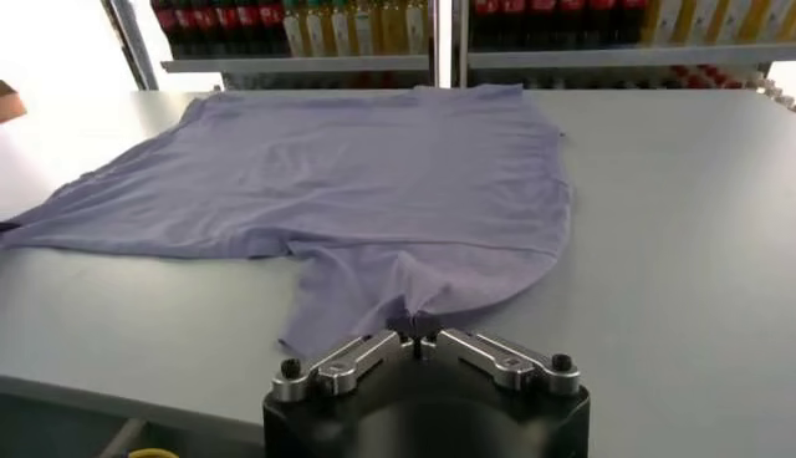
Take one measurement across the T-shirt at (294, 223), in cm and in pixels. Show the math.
Real size ≈ 54.5 cm
Endpoints: (8, 231), (568, 217)
Apparent size = sqrt((568 - 8)^2 + (231 - 217)^2) = 560 px
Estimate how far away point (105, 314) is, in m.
0.316
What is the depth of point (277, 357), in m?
0.270
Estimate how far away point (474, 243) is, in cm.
34.5
